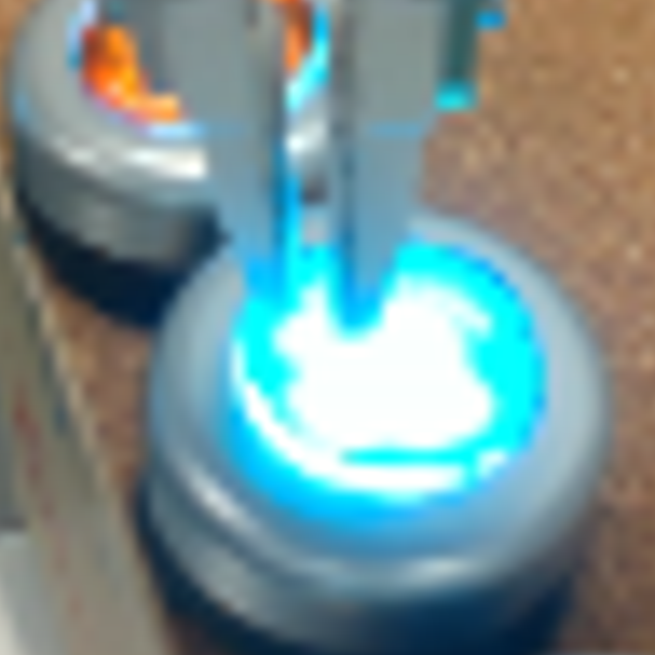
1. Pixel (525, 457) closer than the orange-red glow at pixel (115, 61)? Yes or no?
Yes
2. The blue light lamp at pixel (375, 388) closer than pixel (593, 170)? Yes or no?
Yes
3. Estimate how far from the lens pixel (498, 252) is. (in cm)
21.4 cm
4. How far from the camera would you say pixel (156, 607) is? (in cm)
21.9 cm
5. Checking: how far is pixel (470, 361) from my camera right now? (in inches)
7.7 in
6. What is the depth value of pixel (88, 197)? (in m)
0.234 m
